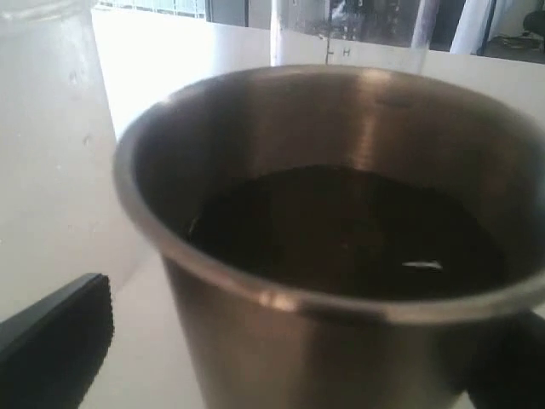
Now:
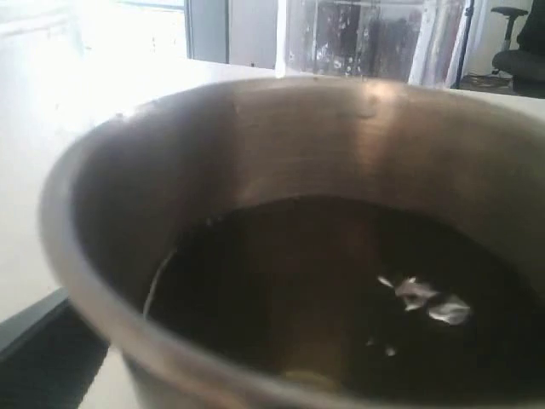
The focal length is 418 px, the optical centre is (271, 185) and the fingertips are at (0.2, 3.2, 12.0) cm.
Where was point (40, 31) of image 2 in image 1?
[55, 15]
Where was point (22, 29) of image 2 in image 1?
[39, 13]
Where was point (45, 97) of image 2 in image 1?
[62, 70]
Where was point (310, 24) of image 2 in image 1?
out of view
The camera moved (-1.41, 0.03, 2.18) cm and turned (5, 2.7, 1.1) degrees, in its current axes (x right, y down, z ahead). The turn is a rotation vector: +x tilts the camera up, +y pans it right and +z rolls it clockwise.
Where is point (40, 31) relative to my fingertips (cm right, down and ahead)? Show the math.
Same point in image 1: (55, 15)
Lens distortion: small
With the camera's turn undone = (55, 15) rotated by (-5, -2.7, -1.1) degrees = (34, 57)
Shift in y = 57 - 31 = 26 px
Pixels from centre = 57 - 185 = -128 px
Depth = (focal length · move down - pixels from centre · move ahead) / shift = (418 · 0.03 - (-128) · 2.18) / 26 = (12.54 - (-279.04)) / 26 = 291.58 / 26 = 11.2 cm
Right of the camera = (x - centre x) · depth / focal length = (40 - 271) · 11.2 / 418 = -6.2 cm
Down from the camera = (y - centre y) · depth / focal length = (31 - 185) · 11.2 / 418 = -4.1 cm
Offset = (right, down, depth) - fingertips = (-6.2, -4.1, 11.2) - (0.2, 3.2, 12.0) = (-6.4, -7.3, -0.8) cm
Between the fingers? no
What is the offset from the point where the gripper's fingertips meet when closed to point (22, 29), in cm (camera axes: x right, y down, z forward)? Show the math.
Same point in image 1: (39, 13)
Lens distortion: small
With the camera's turn undone = (39, 13) rotated by (-5, -2.7, -1.1) degrees = (17, 55)
Shift in y = 55 - 29 = 26 px
Pixels from centre = 55 - 185 = -130 px
Depth = (focal length · move down - pixels from centre · move ahead) / shift = (418 · 0.03 - (-130) · 2.18) / 26 = (12.54 - (-283.4)) / 26 = 295.94 / 26 = 11.4 cm
Right of the camera = (x - centre x) · depth / focal length = (22 - 271) · 11.4 / 418 = -6.8 cm
Down from the camera = (y - centre y) · depth / focal length = (29 - 185) · 11.4 / 418 = -4.3 cm
Offset = (right, down, depth) - fingertips = (-6.8, -4.3, 11.4) - (0.2, 3.2, 12.0) = (-7.0, -7.5, -0.6) cm
Between the fingers? no
